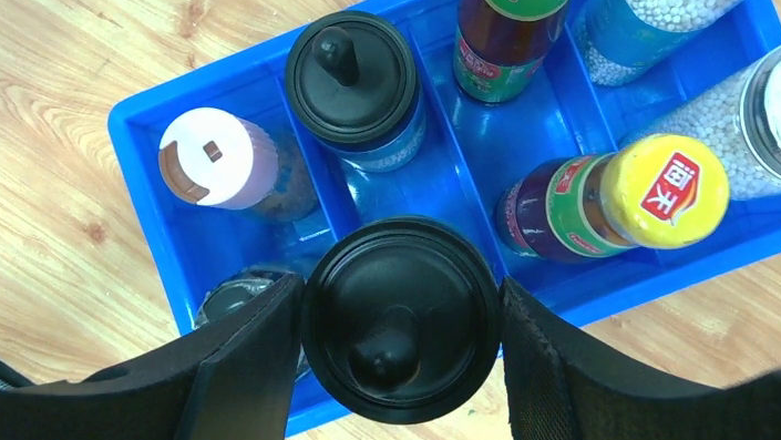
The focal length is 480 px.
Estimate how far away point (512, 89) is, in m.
0.282
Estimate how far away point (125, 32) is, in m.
0.343
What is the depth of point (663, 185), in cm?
13.2
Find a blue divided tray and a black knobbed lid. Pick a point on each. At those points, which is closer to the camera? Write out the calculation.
Blue divided tray: at (486, 143), depth ≈ 32.6 cm
Black knobbed lid: at (401, 315), depth ≈ 12.6 cm
Comparison: 12.6 < 32.6
Closer: black knobbed lid
